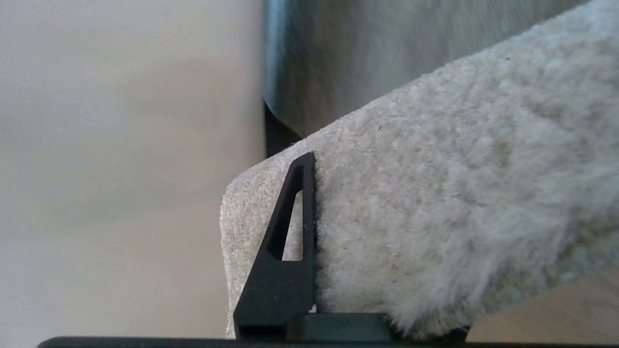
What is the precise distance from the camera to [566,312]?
218 millimetres

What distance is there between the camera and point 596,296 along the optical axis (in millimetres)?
200

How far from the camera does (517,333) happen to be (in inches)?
9.96
